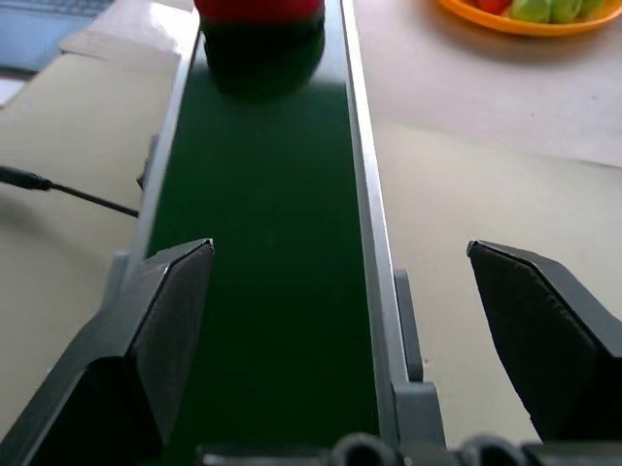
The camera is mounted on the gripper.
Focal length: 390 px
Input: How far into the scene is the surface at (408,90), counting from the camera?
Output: That's 11.4in.
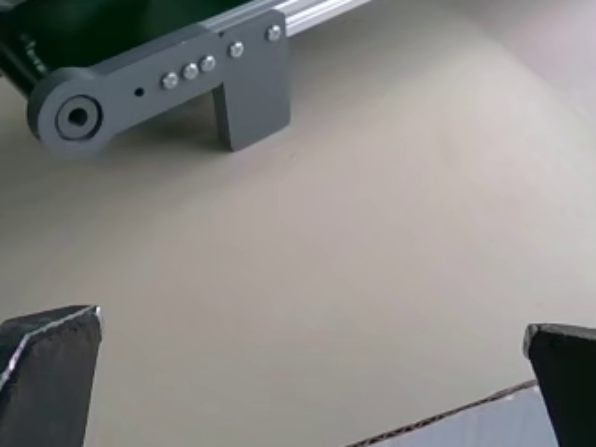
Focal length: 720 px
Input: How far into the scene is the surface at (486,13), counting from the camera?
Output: That's 19.7in.
